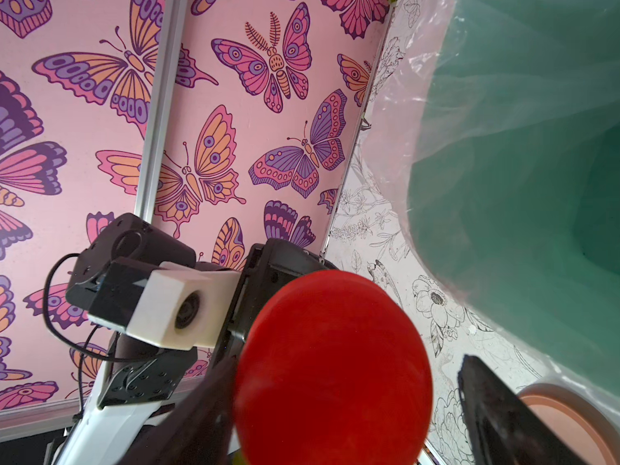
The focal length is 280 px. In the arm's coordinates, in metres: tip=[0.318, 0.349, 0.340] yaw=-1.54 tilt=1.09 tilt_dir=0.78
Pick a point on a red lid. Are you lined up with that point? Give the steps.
Red lid: pixel (332, 372)
Spot straight below the gripper: (350, 374)
Error right in the picture ≈ 0.006 m (measured parallel to the ground, though from here the point appears left of the landing spot)
Error up in the picture ≈ 0.004 m
Picture right, in the arm's axes = (cos(yaw), sin(yaw)) = (cos(-1.54), sin(-1.54)) = (0.031, -1.000)
Picture up, in the arm's axes = (-sin(yaw), cos(yaw)) = (1.000, 0.031)
Move = error right × picture right + error up × picture up = 0.006 × (0.031, -1.000) + 0.004 × (1.000, 0.031) = (0.004, -0.006) m
Target = tip + move = (0.318, 0.349) + (0.004, -0.006) = (0.322, 0.343) m
Distance to move = √(0.004² + (-0.006)²) = 0.007 m
Lined up (within 0.02 m)? 0.007 < 0.02, so yes
